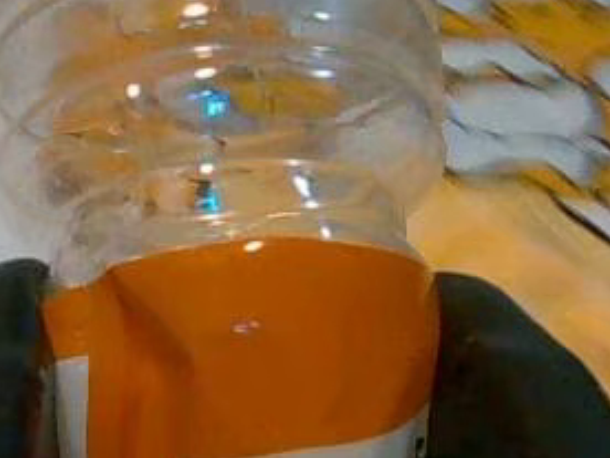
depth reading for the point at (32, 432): 6.8 cm
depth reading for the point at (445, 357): 8.7 cm
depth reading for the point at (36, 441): 6.9 cm
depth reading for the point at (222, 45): 8.7 cm
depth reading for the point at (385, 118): 9.4 cm
